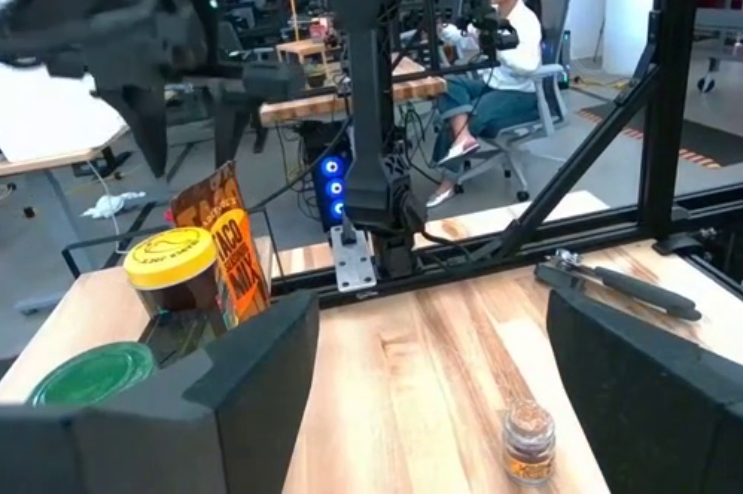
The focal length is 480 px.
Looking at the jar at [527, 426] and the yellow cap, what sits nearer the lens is the yellow cap.
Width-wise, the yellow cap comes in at 4.7 cm.
